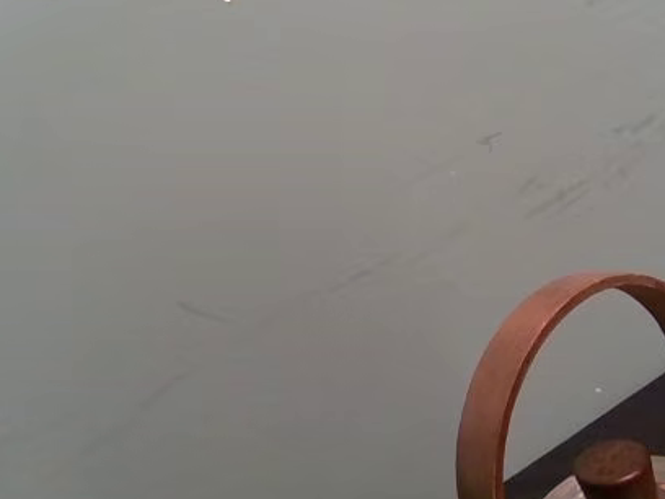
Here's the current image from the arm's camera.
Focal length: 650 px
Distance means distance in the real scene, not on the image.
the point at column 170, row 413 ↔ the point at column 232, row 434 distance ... 40 mm.
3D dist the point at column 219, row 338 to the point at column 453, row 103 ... 204 mm.
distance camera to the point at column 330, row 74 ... 385 mm.
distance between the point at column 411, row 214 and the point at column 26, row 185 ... 218 mm.
